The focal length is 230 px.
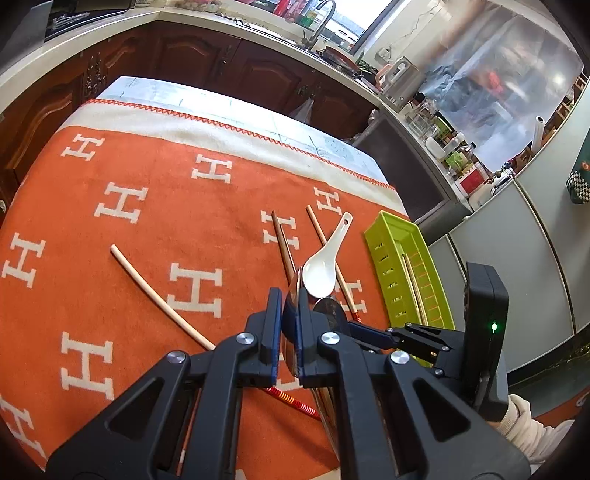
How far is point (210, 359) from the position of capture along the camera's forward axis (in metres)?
0.07

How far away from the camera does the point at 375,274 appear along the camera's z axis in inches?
11.91

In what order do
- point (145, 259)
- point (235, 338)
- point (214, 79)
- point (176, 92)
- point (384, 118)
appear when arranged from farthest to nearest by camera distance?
point (384, 118) → point (214, 79) → point (176, 92) → point (145, 259) → point (235, 338)

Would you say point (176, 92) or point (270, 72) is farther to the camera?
point (270, 72)

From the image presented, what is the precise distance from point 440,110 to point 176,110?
131.0cm

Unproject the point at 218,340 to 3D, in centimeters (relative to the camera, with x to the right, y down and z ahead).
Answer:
(-5.5, 8.5, 15.8)

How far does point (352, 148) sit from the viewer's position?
55.0 centimetres

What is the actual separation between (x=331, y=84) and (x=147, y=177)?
936mm

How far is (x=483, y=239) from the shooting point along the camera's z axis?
545 mm

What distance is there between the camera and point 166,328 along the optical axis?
142mm

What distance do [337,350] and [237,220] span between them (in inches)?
7.25

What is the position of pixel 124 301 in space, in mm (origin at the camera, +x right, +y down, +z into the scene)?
(-126, 52, 134)

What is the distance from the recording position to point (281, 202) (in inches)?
11.14

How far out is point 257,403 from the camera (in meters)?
0.14

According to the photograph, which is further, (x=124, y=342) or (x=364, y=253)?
(x=364, y=253)

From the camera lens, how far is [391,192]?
0.49 meters

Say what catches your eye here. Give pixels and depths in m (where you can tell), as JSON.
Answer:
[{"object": "orange cloth", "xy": [147, 229], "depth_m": 0.175}, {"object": "metal spoon", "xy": [290, 325], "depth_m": 0.105}, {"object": "sleeve", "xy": [523, 424]}]

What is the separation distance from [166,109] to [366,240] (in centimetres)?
37.0
